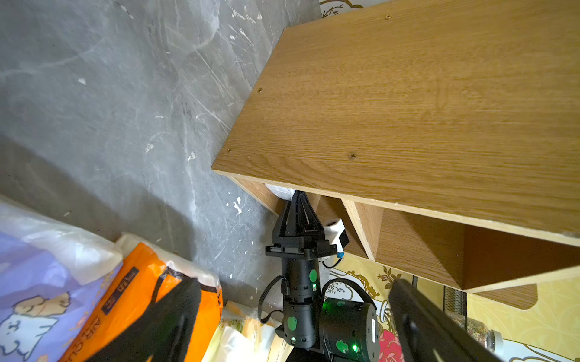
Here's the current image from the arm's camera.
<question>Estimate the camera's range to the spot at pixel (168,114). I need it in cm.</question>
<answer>20.1 cm</answer>
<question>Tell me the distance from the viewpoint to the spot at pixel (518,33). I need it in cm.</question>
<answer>16.9 cm</answer>
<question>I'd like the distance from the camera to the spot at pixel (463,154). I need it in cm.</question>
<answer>14.7 cm</answer>
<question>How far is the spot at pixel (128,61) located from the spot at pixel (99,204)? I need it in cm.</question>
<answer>11.3 cm</answer>
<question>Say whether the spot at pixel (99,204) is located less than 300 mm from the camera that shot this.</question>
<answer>yes</answer>
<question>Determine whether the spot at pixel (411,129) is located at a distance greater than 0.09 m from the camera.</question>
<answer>yes</answer>
